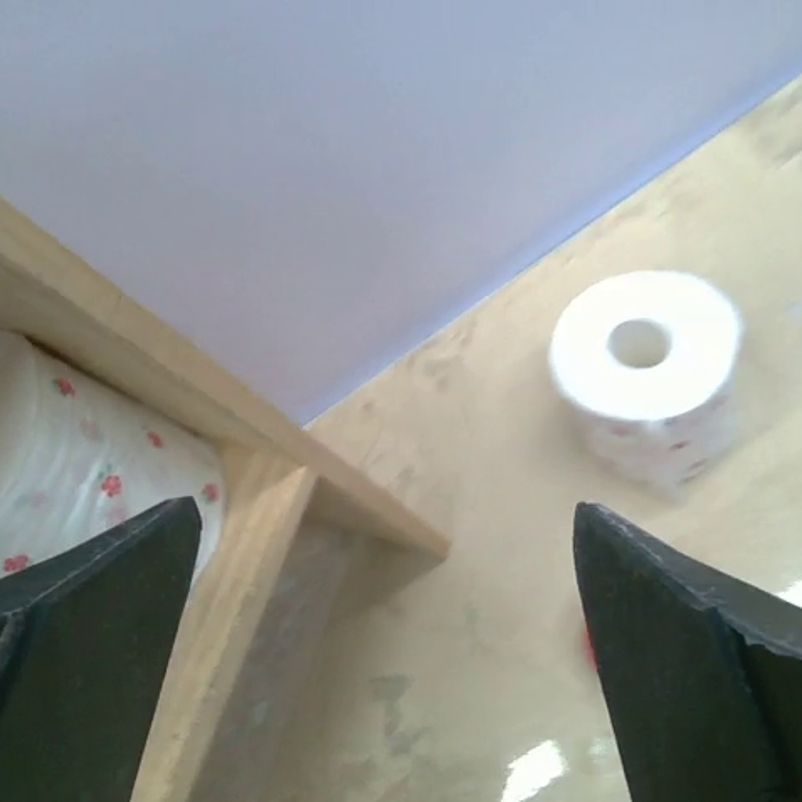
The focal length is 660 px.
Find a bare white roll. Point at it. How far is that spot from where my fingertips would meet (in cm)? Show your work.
Where the fingertips would meet: pixel (382, 517), depth ≈ 14.8 cm
Bare white roll: pixel (646, 348), depth ≈ 40.4 cm
Ahead = object depth - fingertip depth = 40.4 - 14.8 = 25.6 cm
Right of the fingertips ≈ 14.8 cm
Down from the fingertips ≈ -6.1 cm
Straight-line distance = sqrt(ahead^2 + right^2 + down^2) = sqrt(25.6^2 + 14.8^2 + (-6.1)^2) = 30.2 cm
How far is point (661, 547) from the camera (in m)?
0.113
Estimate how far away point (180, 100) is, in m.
0.375
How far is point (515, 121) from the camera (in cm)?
49.3
